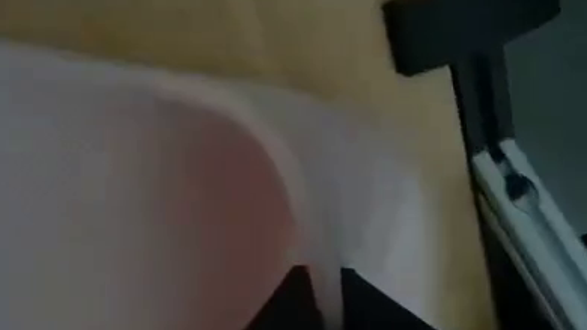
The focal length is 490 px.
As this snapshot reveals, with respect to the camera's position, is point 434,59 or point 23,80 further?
point 434,59

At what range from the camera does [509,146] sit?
0.187 m

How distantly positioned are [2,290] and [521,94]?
195mm

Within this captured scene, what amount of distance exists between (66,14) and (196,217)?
6.6 centimetres

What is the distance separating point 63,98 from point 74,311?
0.233 feet

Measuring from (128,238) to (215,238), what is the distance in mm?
30

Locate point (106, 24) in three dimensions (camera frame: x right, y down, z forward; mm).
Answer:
(-51, -38, 135)

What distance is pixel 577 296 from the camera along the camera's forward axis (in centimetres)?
18.0

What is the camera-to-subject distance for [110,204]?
0.499ft

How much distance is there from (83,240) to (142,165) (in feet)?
0.111

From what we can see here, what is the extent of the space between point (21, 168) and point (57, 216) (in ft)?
0.060

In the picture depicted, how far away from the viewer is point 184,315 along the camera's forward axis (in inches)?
6.00

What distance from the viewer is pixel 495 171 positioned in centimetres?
18.3

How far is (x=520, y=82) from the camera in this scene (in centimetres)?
18.3

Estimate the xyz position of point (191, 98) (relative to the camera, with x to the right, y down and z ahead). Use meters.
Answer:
(-0.029, -0.019, 0.141)

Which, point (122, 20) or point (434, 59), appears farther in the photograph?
point (434, 59)

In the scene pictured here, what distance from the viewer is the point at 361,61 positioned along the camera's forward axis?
0.161m

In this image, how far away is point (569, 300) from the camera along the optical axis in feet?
0.591

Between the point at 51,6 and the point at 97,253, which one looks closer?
the point at 51,6

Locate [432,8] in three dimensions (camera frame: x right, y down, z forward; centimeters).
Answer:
(4.2, -4.7, 15.5)

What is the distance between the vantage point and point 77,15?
0.132 meters
